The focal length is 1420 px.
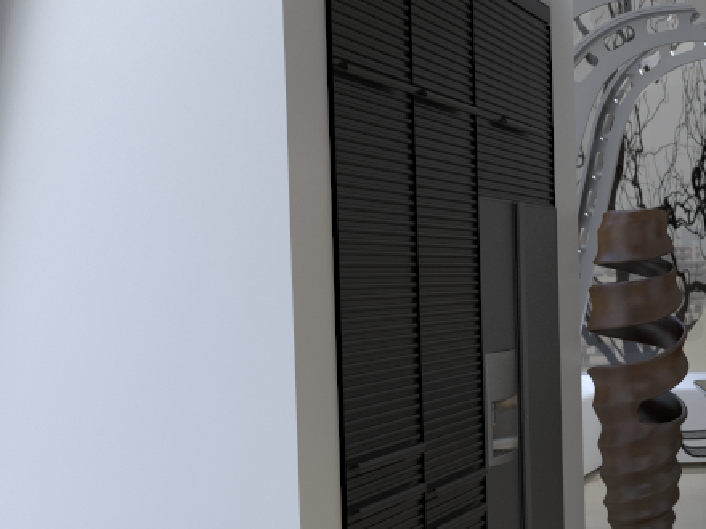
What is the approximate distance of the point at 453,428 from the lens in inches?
183

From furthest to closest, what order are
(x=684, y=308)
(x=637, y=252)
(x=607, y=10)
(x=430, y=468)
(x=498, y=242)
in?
(x=684, y=308) > (x=607, y=10) > (x=637, y=252) > (x=498, y=242) > (x=430, y=468)

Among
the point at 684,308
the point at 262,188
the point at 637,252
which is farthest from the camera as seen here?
the point at 684,308

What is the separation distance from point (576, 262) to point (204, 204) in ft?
9.52

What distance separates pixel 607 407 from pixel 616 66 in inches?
134

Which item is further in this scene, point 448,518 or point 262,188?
point 448,518

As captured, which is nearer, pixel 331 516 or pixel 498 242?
pixel 331 516

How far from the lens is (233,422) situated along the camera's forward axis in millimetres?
3630

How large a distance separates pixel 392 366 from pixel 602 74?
18.6ft

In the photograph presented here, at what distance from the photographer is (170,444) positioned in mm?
3701

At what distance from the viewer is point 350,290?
3901 millimetres

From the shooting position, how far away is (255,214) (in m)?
3.61

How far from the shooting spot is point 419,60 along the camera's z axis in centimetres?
446

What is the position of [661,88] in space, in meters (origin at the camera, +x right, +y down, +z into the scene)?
(2.34, -1.34, 10.73)

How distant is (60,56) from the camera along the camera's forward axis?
151 inches

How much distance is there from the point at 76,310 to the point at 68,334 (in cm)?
7

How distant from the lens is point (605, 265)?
6906 millimetres

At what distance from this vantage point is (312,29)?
3.73 meters

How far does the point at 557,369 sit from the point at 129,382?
2.49 metres

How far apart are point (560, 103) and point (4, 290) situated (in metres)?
2.90

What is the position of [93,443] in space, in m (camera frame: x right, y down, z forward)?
(-0.67, 0.47, 3.79)

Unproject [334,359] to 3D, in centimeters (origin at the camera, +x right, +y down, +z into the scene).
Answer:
(-5, 25, 379)
